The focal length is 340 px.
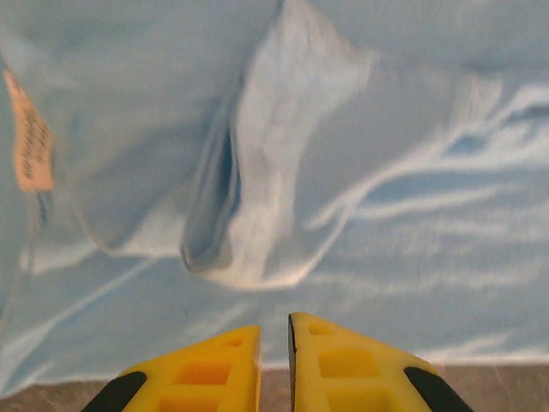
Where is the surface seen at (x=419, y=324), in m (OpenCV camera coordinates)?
(0.069, 0.054, 0.156)

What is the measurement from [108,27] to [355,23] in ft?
0.352

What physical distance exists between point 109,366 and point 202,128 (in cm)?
11.7

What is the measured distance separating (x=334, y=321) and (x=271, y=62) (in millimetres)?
116

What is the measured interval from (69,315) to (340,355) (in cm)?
13.5

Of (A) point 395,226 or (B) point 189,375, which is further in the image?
(A) point 395,226

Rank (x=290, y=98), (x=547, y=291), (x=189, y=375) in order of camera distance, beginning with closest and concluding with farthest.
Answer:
(x=189, y=375)
(x=290, y=98)
(x=547, y=291)

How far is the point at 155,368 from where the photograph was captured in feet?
0.216

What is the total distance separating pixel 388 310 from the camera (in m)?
0.155

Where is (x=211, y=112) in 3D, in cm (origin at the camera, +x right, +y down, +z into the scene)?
(-2.6, -4.1, 14.7)

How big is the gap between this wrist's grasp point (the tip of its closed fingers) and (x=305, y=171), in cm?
7.0

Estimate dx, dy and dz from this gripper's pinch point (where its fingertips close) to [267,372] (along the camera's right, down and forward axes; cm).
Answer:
(-0.3, 4.2, 6.2)

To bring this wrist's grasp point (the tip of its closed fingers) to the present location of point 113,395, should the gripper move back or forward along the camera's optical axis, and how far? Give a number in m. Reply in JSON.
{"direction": "back", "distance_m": 0.036}

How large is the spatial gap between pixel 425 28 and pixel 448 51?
1.4 centimetres

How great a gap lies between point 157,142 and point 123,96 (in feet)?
0.081

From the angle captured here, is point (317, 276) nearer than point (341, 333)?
No

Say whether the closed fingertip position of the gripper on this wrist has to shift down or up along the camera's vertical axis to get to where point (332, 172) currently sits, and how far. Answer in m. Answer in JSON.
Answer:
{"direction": "up", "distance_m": 0.049}

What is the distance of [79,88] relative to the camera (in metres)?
0.146

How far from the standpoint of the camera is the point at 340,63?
13.9 cm

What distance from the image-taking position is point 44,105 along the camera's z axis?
146 mm

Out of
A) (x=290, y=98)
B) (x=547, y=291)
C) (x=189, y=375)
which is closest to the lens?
(x=189, y=375)

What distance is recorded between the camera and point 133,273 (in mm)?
151

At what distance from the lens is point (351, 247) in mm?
152

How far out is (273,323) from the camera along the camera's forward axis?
0.154m

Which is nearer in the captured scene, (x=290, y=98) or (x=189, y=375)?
(x=189, y=375)

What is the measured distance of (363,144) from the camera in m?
0.142

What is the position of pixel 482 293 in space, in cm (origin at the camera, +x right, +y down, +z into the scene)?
(9.8, 4.0, 15.5)
